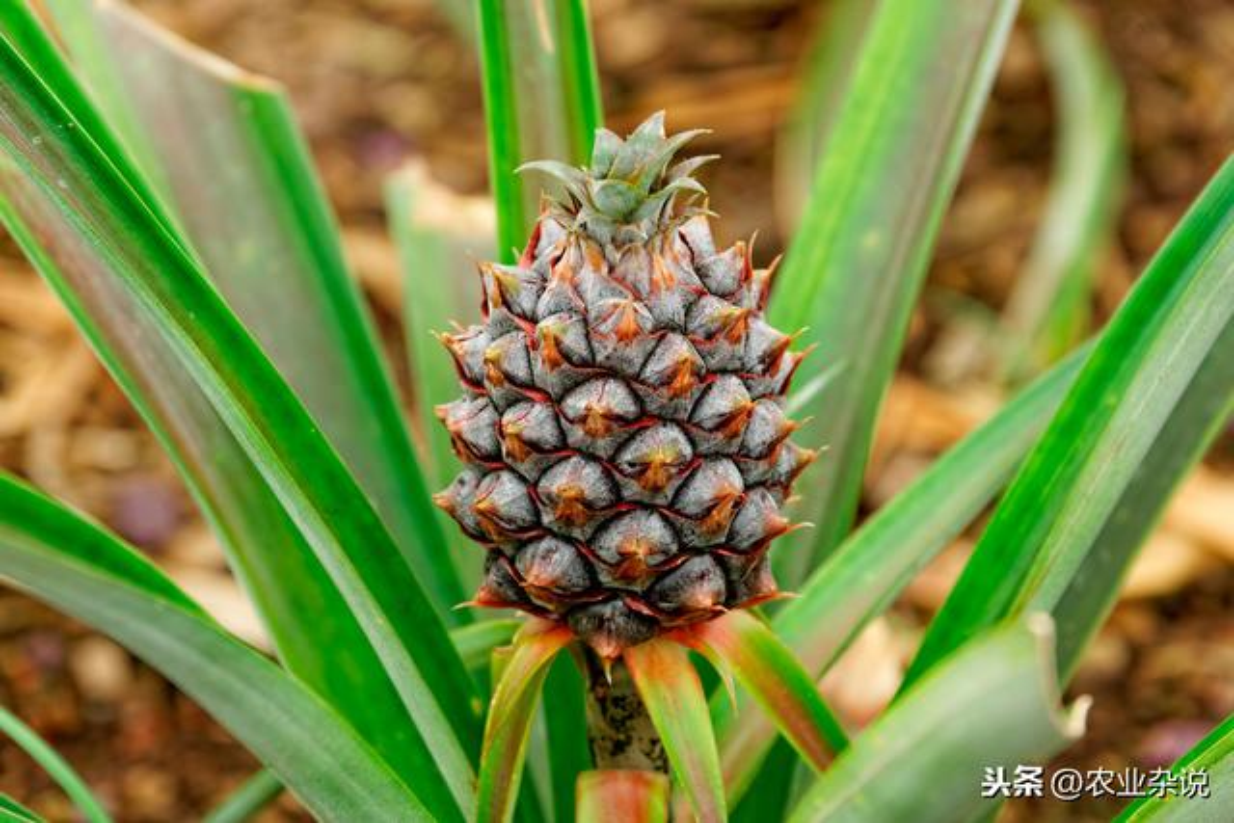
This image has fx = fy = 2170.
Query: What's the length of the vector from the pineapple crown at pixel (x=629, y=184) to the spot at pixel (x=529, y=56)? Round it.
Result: 13 cm
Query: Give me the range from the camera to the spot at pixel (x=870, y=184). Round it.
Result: 73 cm
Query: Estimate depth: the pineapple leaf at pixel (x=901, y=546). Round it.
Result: 67 cm
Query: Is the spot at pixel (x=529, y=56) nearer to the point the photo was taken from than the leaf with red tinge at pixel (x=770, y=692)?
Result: no
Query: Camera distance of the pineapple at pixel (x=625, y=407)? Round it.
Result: 57 cm
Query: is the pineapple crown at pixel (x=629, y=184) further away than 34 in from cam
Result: no
